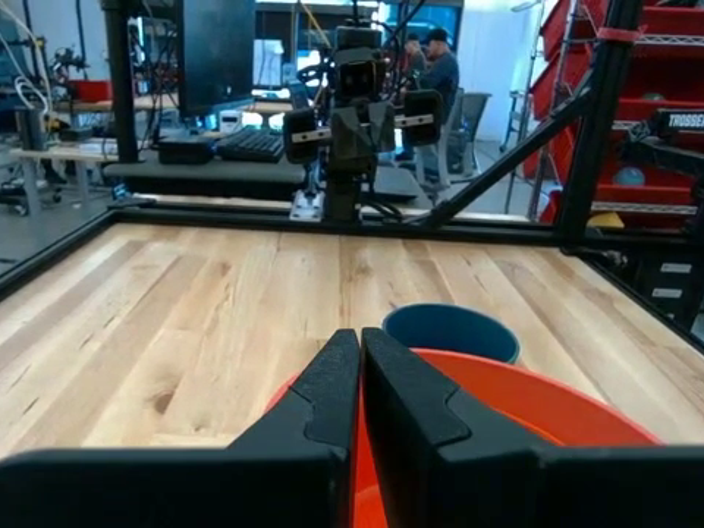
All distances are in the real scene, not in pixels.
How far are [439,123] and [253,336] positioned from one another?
13.57 inches

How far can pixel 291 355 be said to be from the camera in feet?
1.418

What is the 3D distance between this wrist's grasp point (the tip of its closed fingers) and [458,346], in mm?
222

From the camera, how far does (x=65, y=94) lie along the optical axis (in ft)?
12.495

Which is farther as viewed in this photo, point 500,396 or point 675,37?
point 675,37

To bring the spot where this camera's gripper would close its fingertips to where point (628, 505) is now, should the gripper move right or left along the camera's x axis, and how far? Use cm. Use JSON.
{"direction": "right", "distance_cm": 1.9}

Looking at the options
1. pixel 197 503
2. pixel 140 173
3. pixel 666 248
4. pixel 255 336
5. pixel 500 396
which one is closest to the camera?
pixel 197 503

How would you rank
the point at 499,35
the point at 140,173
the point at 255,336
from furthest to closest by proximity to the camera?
the point at 499,35 > the point at 140,173 > the point at 255,336

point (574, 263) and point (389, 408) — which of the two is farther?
point (574, 263)

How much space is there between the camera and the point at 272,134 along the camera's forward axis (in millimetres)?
1447

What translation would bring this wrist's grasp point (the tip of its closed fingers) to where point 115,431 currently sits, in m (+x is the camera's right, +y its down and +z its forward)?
(-0.169, 0.098, 0.211)

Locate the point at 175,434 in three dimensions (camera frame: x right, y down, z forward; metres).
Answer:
(-0.125, 0.121, 0.325)

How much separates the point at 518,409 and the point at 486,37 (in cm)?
488.8

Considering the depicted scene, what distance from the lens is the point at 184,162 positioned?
44.59 inches

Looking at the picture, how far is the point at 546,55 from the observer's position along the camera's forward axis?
2826 millimetres

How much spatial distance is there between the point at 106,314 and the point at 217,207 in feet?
1.180

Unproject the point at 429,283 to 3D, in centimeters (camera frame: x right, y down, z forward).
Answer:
(9.6, 2.5, 60.9)

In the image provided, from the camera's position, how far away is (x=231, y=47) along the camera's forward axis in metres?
1.181

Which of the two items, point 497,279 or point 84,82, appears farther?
point 84,82

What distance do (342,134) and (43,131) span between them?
9.494 feet

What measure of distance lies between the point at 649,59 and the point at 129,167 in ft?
7.083

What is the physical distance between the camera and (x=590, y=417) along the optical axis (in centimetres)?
20.4

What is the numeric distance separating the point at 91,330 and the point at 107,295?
0.079 metres

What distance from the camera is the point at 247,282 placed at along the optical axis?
0.572 metres

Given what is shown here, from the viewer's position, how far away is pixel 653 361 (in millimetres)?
474

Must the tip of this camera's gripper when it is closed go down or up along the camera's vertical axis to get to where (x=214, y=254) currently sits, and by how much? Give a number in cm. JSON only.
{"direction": "up", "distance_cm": 3.3}

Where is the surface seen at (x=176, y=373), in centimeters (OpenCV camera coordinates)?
(-14.9, 9.2, 39.1)
